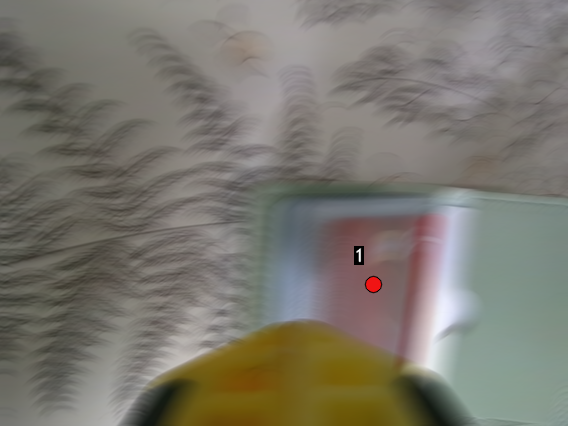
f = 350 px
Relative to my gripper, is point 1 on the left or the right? Right for point 1.
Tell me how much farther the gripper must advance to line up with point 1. Still 27 mm.
